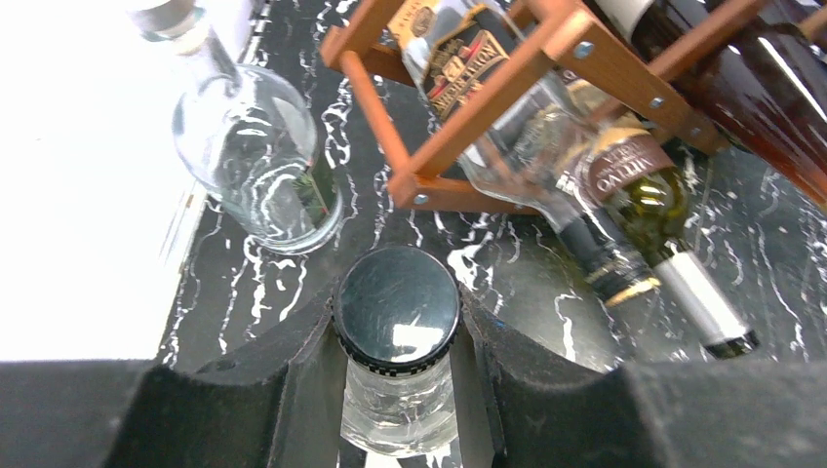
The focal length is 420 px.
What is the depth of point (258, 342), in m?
0.089
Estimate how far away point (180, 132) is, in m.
0.267
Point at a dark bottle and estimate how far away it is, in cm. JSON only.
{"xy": [630, 177], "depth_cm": 27.3}
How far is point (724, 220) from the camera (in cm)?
37.8
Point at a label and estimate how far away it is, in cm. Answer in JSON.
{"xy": [469, 53], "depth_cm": 24.1}
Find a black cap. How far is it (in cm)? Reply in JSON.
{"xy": [397, 292], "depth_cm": 10.9}
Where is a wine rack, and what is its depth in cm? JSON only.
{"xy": [570, 41], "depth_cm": 16.6}
